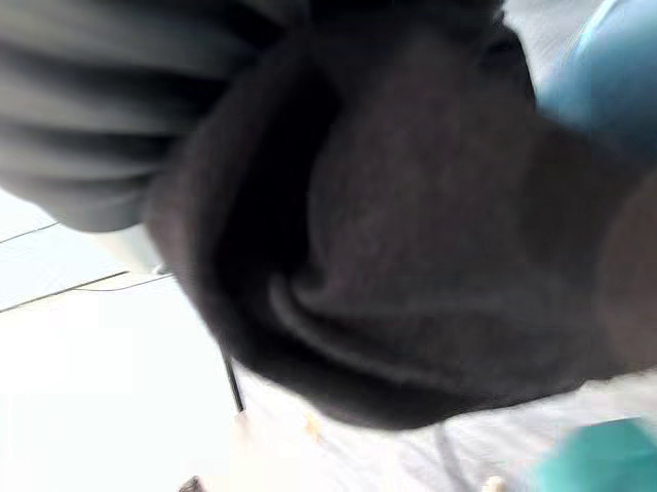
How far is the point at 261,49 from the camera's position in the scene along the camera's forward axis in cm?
6.1

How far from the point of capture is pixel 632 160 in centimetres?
7.7

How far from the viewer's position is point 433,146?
7.8cm

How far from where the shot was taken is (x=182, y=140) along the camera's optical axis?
0.07 m

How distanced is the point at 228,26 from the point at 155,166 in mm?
34

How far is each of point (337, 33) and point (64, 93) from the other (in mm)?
54

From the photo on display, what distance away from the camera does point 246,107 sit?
0.06 metres

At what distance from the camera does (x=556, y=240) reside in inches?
3.11

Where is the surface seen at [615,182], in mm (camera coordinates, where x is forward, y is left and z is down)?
(75, -73, -19)

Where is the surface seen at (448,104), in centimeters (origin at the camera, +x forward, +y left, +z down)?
(7.5, -3.1, -3.8)

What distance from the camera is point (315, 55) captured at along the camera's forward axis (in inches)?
2.43

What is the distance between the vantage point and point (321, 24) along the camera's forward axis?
0.200ft

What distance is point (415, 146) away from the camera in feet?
0.26

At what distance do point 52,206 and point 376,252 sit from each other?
85 millimetres

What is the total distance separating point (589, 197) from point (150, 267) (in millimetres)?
132

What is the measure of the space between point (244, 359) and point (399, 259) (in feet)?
0.15

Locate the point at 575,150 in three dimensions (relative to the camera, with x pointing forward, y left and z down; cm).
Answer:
(7.7, -6.4, -2.7)

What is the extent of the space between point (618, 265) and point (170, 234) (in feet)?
0.36
